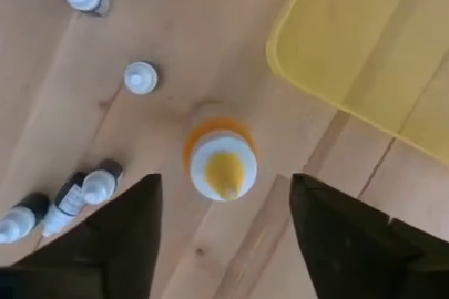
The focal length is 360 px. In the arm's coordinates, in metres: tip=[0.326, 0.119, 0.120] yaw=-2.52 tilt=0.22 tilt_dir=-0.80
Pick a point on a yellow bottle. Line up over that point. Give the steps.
Yellow bottle: pixel (220, 148)
Where the gripper would land: (228, 168)
Offset right in the picture ~ -0.003 m
Offset up in the picture ~ 0.007 m
Picture right, in the arm's axes = (cos(yaw), sin(yaw)) = (cos(-2.52), sin(-2.52)) = (-0.813, -0.582)
Picture up, in the arm's axes = (-sin(yaw), cos(yaw)) = (0.582, -0.813)
Move = offset right * picture right + offset up * picture up = -0.003 * (-0.813, -0.582) + 0.007 * (0.582, -0.813) = (0.007, -0.004) m
Goal = tip + move = (0.326, 0.119) + (0.007, -0.004) = (0.333, 0.115) m
Length of the move = sqrt(0.007**2 + (-0.004)**2) = 0.008 m
Already lined up (within 0.02 m)? 0.008 < 0.02, so yes
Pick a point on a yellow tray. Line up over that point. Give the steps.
Yellow tray: pixel (412, 39)
Where the gripper would land: (228, 168)
Offset right in the picture ~ 0.122 m
Offset up in the picture ~ 0.062 m
Picture right, in the arm's axes = (cos(yaw), sin(yaw)) = (cos(-2.52), sin(-2.52)) = (-0.813, -0.582)
Picture up, in the arm's axes = (-sin(yaw), cos(yaw)) = (0.582, -0.813)
Move = offset right * picture right + offset up * picture up = 0.122 * (-0.813, -0.582) + 0.062 * (0.582, -0.813) = (-0.063, -0.121) m
Goal = tip + move = (0.326, 0.119) + (-0.063, -0.121) = (0.263, -0.002) m
Length of the move = sqrt((-0.063)**2 + (-0.121)**2) = 0.136 m
Already lined up (within 0.02 m)? 0.136 >= 0.02, so no
